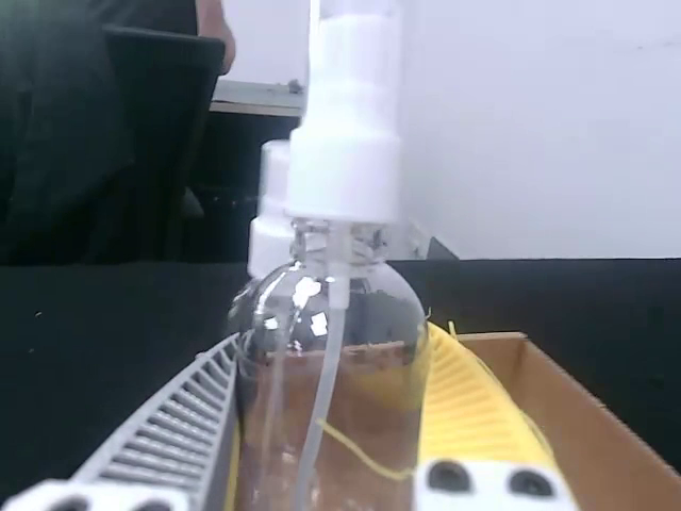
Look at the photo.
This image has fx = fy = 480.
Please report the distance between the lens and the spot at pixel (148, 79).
0.579 m
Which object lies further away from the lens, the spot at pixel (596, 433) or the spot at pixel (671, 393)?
The spot at pixel (671, 393)
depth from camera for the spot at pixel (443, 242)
1.422 m
